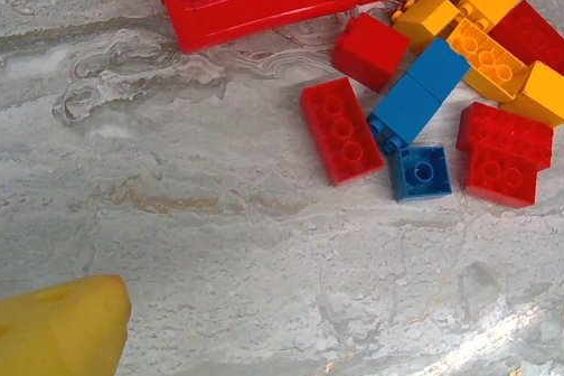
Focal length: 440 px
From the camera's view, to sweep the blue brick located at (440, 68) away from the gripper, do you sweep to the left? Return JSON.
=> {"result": "no"}
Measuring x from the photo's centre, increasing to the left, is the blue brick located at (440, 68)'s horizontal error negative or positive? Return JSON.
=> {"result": "negative"}
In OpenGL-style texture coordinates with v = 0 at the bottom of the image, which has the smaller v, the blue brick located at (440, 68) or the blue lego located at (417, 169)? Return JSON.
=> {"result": "the blue lego"}
